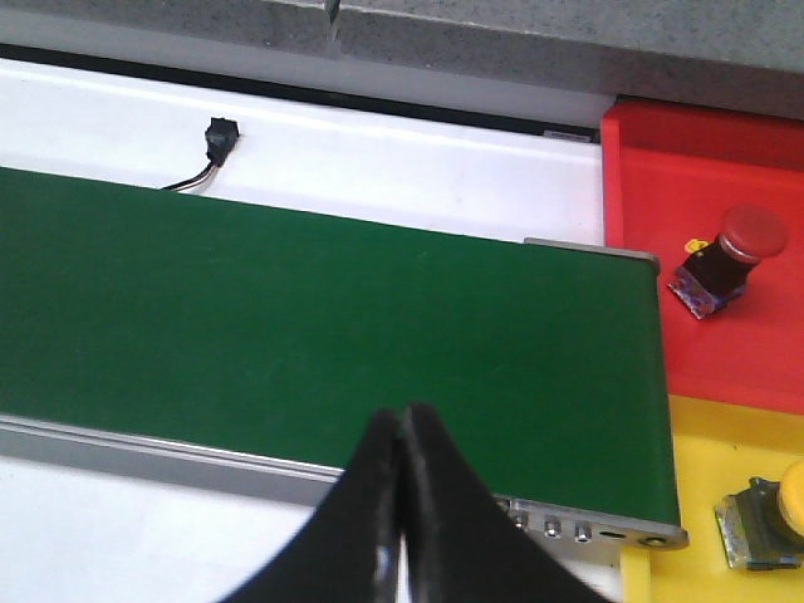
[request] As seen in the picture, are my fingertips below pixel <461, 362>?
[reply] Yes.
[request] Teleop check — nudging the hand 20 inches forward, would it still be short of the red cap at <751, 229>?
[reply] No
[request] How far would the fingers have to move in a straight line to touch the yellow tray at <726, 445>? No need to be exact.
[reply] 13 inches away.
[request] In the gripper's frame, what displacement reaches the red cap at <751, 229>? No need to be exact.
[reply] The gripper should go 8 inches to the right, 1 inch down and 10 inches forward.
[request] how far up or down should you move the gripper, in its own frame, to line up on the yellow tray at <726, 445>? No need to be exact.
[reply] The gripper should go 6 inches down.
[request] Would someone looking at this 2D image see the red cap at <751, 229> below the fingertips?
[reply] No.
